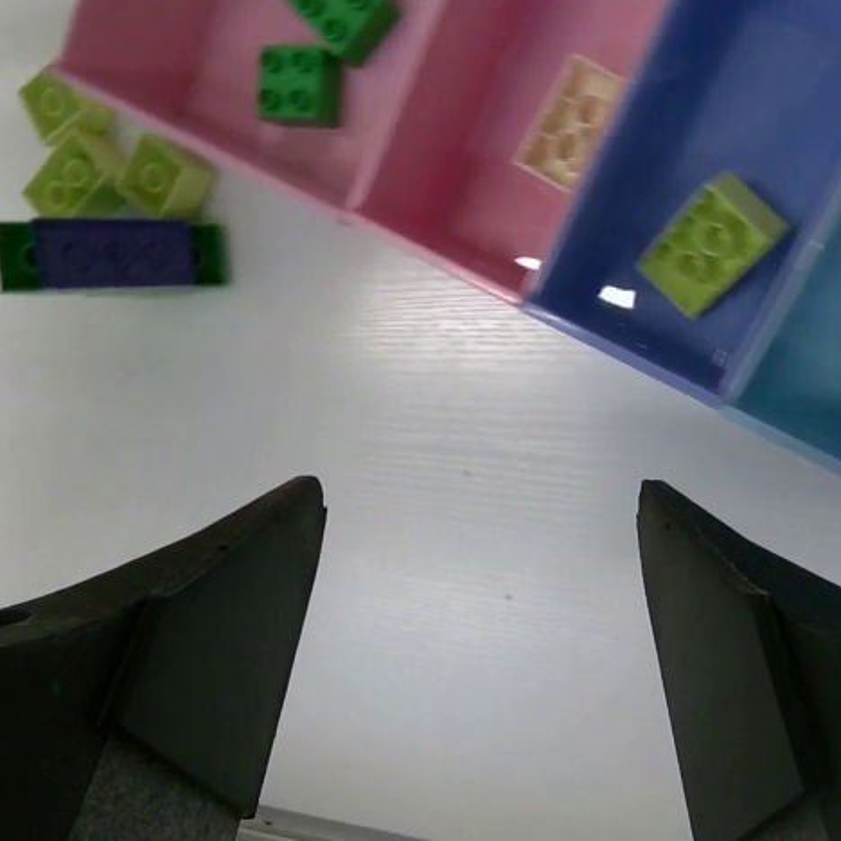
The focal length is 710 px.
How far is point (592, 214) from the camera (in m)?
0.260
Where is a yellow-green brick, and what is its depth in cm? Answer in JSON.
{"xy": [168, 180], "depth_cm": 33.8}
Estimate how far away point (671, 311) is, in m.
0.298
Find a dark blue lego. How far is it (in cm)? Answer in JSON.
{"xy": [79, 252], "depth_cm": 31.6}
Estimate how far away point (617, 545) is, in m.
0.318
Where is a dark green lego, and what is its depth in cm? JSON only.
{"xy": [299, 87], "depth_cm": 30.9}
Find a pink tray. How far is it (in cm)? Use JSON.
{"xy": [442, 105], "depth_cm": 27.6}
